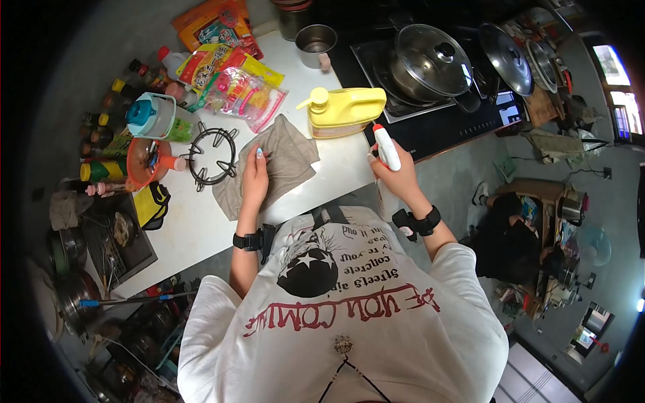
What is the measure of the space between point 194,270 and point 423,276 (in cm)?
167.6

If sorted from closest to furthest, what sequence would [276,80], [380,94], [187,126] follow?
[380,94] → [187,126] → [276,80]

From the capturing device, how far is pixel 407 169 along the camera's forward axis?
33.5cm

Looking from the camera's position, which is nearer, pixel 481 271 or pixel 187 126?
pixel 187 126

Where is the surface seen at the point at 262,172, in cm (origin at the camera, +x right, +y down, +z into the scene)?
(-15.5, -7.9, 39.5)

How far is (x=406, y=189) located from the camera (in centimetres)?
33.7

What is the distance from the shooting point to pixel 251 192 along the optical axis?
38.6 centimetres

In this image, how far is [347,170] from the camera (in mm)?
539

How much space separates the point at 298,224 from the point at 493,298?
96.18 inches

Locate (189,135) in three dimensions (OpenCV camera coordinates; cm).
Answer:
(-40.5, -20.7, 42.7)

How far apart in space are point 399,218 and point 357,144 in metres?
0.24

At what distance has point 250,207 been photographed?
387 millimetres

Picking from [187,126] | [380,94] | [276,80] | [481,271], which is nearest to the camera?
[380,94]

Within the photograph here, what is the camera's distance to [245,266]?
37.2 cm

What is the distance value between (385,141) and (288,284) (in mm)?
251

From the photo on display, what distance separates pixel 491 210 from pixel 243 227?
1649 millimetres

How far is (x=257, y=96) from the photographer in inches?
18.15

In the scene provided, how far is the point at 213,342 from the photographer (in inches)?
7.05

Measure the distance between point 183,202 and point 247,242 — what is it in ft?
1.16

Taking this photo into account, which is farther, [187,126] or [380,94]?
[187,126]

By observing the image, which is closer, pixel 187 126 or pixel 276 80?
pixel 187 126

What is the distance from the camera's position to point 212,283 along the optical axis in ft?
0.89

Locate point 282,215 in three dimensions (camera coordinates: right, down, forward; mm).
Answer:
(-153, 10, 555)
